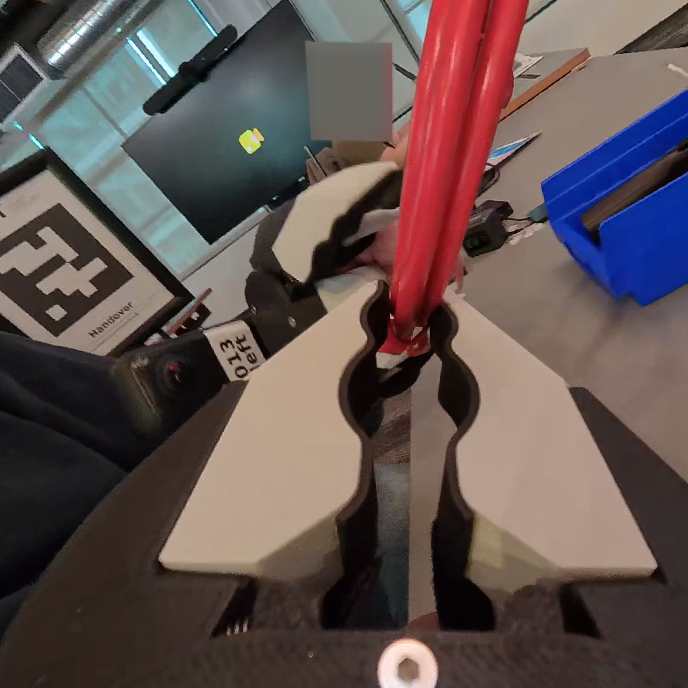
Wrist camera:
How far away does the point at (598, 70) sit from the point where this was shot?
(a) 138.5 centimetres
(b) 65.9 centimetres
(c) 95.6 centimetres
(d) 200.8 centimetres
(a)
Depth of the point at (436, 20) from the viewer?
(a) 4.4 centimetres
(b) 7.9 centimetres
(b)
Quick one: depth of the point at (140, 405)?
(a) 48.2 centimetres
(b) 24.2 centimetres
(b)
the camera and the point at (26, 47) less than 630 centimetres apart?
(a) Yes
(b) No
(a)
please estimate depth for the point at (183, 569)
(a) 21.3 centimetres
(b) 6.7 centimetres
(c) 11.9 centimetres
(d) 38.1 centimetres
(b)
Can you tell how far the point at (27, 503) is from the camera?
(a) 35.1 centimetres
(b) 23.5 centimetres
(a)
